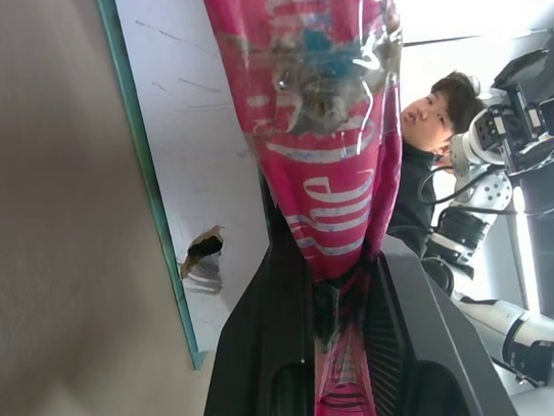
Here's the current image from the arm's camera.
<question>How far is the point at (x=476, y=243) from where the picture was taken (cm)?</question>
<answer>around 44.5 centimeters</answer>
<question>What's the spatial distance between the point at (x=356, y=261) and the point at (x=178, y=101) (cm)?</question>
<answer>around 6.0 centimeters</answer>
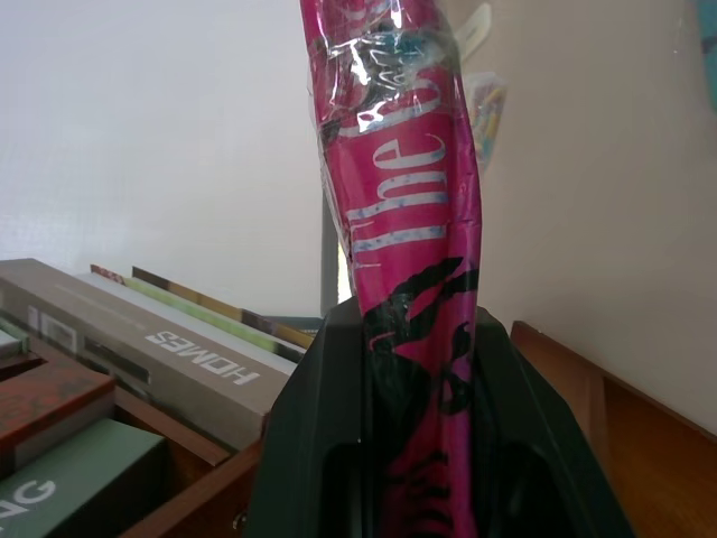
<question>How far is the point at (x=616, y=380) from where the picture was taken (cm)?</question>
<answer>around 29.6 centimeters</answer>
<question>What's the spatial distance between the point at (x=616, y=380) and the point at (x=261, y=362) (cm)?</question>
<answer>around 23.6 centimeters</answer>
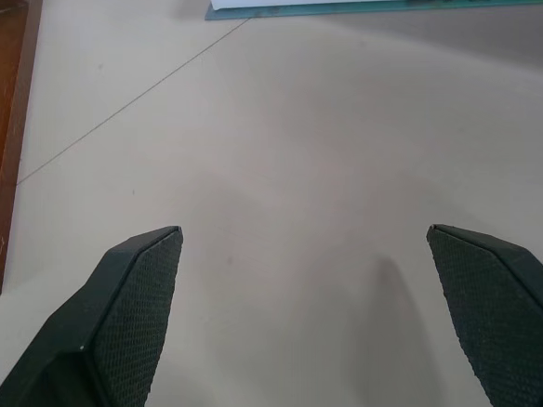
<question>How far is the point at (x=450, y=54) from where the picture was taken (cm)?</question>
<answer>around 15.1 centimeters</answer>
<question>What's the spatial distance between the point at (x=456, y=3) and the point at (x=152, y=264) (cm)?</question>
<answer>around 17.4 centimeters</answer>
